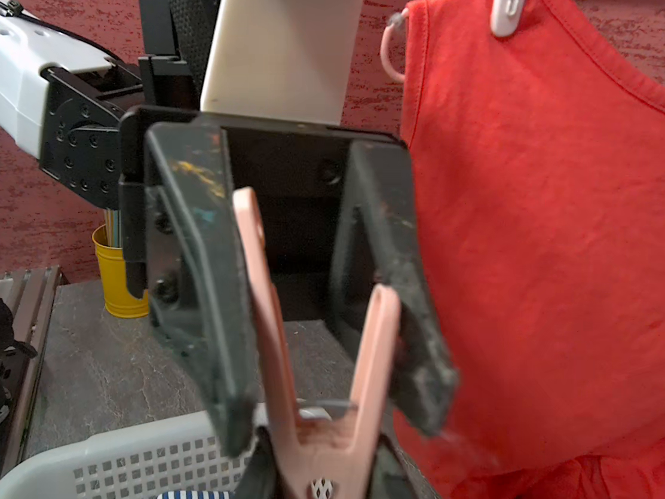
Question: Pick the farther one: the spot at pixel [595, 496] or the spot at pixel [633, 334].
Answer: The spot at pixel [595, 496].

Question: I'd like to know how much farther the spot at pixel [603, 385] is than the pink clothespin @ [323, 456] from where the camera is. A rough figure will do. (Use "NOT_FOUND" if it's out of view.)
Answer: Around 0.22 metres.

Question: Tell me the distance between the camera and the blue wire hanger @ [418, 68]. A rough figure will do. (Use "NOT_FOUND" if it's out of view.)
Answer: NOT_FOUND

Question: What's the range from the camera to the spot at pixel [535, 344]? A rough figure will do.
Answer: Around 0.28 metres.

